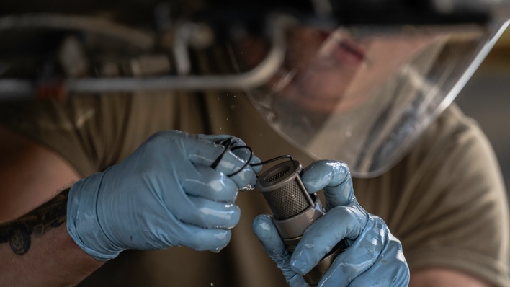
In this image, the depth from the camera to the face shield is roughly 107.5 cm.
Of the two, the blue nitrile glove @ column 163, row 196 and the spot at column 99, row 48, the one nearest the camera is the blue nitrile glove @ column 163, row 196.
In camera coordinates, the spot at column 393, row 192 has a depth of 121.7 cm.
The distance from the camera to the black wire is 80.9 cm.
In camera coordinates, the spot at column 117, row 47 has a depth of 116.9 cm.
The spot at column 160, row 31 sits 113.3 cm from the camera.
